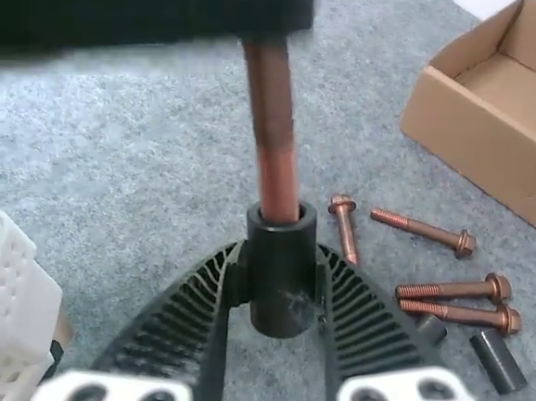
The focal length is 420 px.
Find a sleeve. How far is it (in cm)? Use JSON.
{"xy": [280, 281], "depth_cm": 12.0}
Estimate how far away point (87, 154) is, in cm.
31.7
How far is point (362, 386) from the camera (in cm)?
7.4
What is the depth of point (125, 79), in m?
0.367
